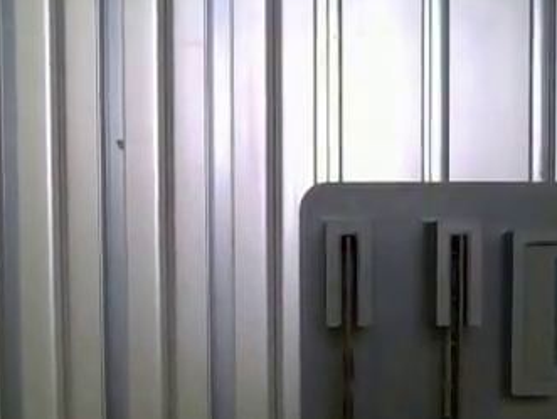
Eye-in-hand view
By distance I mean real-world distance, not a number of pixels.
> distance pixel 428,118 and pixel 37,206
Round it.
roughly 15 centimetres
> What distance is pixel 328,51 from the camera at? Round it.
roughly 25 centimetres
> Range to pixel 265,246? Round it.
roughly 24 centimetres
> Give me the depth of pixel 37,206. Round it.
roughly 25 centimetres
> depth of pixel 305,222
Round it.
roughly 24 centimetres
> What's the range from the camera to pixel 408,34? Round it.
roughly 25 centimetres
> Say how far pixel 408,34 is from pixel 305,222. Round it.
roughly 8 centimetres
